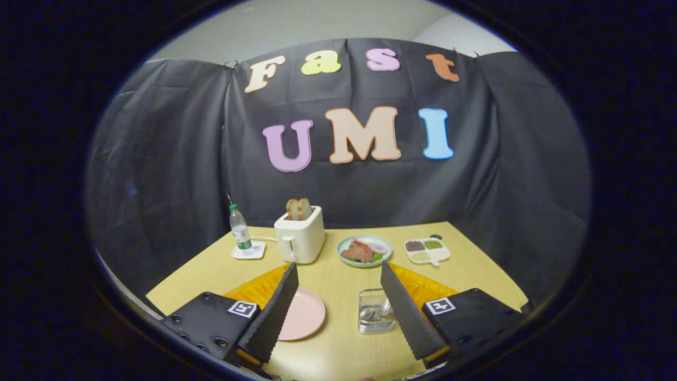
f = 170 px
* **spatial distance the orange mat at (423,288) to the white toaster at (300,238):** 46.8 centimeters
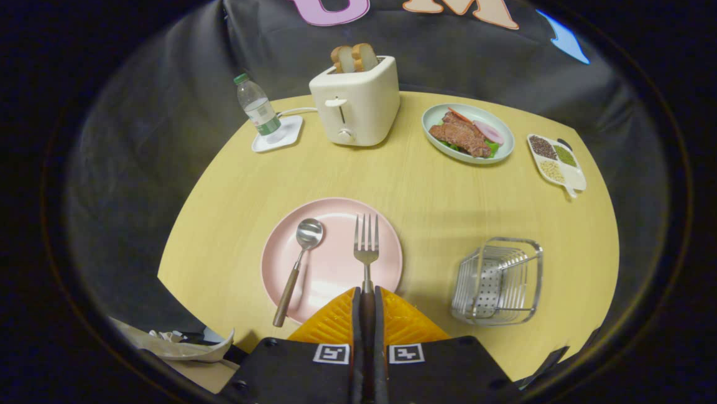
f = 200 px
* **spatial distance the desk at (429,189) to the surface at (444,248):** 11.6 centimeters
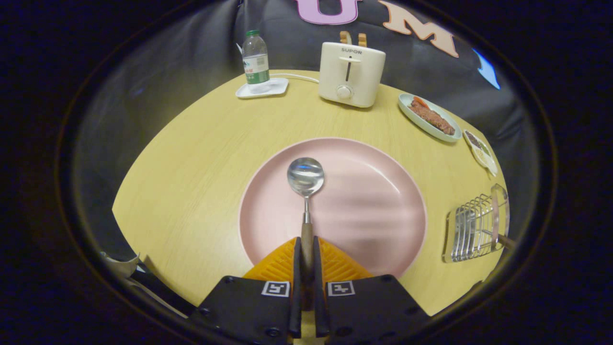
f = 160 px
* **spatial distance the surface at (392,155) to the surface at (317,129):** 13.6 centimeters
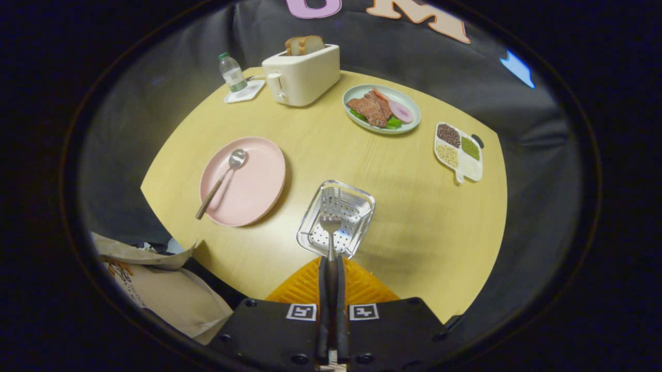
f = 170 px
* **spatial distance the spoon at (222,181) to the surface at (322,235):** 24.7 centimeters
